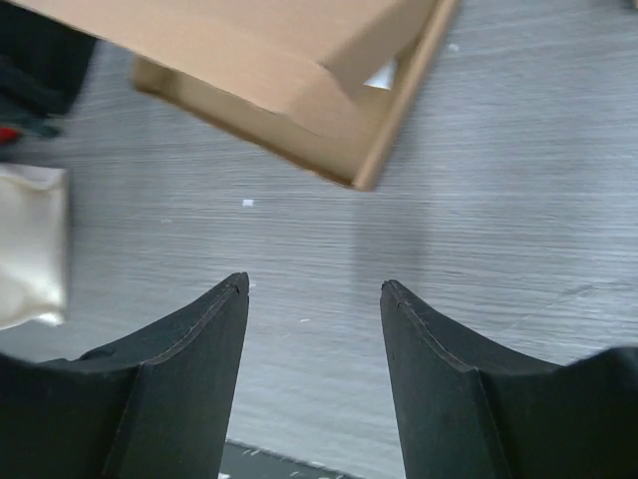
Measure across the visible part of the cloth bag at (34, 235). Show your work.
Actual span ≈ 14.5 cm
Edge pixels: (34, 167), (34, 319)
Span in the image = 319 - 167 = 152 px
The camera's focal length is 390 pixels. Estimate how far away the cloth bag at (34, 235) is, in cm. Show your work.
Depth = focal length × actual span / span in the image = 390 × 14.5 / 152 = 37.2 cm
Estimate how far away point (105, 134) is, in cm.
34.3
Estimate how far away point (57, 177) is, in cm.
35.8
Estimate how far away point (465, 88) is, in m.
0.234
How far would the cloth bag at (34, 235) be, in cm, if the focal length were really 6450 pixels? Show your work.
Depth = focal length × actual span / span in the image = 6450 × 14.5 / 152 = 615.3 cm
